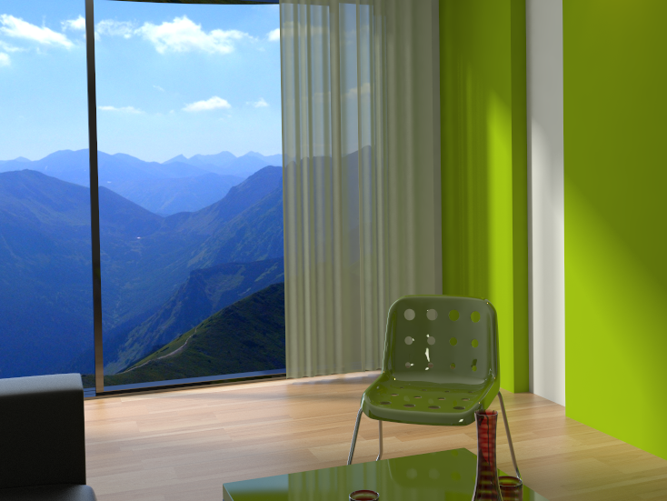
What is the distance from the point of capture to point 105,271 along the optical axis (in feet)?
35.3

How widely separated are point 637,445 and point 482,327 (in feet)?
3.56

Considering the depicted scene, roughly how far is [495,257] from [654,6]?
71.3 inches

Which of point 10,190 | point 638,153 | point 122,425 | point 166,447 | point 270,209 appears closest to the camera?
point 638,153

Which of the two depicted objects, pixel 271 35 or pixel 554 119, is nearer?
pixel 554 119

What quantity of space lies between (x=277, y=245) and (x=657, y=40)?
8029 mm

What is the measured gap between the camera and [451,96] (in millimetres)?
5215

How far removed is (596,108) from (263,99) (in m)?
7.57

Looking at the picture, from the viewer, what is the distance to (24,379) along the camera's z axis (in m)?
2.59

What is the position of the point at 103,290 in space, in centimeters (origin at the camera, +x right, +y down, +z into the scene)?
(-304, 52, 1076)

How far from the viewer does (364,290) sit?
204 inches

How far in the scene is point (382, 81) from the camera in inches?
199

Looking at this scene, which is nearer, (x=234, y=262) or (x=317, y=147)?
(x=317, y=147)

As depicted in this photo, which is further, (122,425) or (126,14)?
(126,14)

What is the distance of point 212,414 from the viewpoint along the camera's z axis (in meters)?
4.40

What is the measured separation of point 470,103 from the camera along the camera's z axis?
4.98 metres

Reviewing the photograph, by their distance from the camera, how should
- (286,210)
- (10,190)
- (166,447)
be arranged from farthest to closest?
(10,190)
(286,210)
(166,447)

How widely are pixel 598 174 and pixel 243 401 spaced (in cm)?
230

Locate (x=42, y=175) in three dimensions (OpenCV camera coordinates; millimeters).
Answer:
(-3723, -957, 10381)

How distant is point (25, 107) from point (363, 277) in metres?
6.81

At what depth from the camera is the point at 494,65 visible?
15.4 ft

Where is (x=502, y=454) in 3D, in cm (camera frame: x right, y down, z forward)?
(76, 91, 365)

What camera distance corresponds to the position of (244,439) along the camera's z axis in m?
3.95
